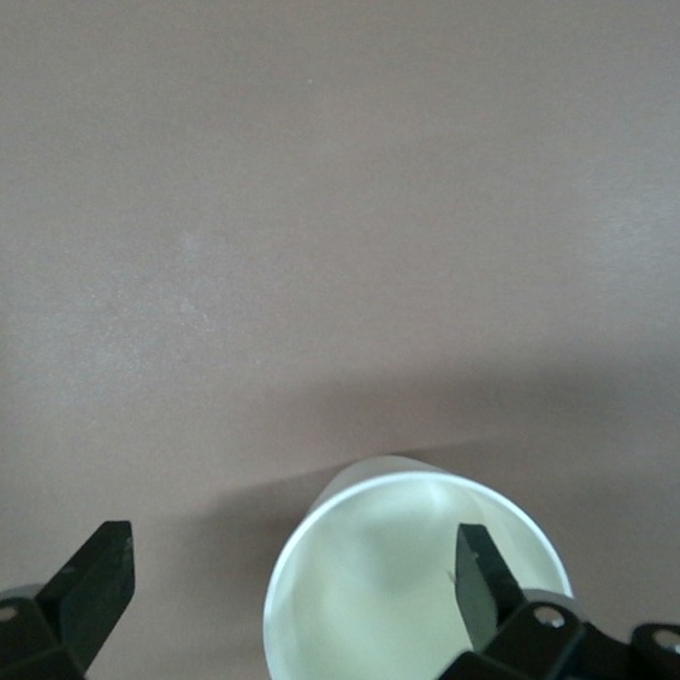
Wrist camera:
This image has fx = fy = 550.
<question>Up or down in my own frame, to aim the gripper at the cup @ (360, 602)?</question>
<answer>down</answer>
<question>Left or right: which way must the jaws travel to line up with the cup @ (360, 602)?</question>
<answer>right</answer>
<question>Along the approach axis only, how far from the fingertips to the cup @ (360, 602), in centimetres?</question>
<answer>3.9 cm</answer>
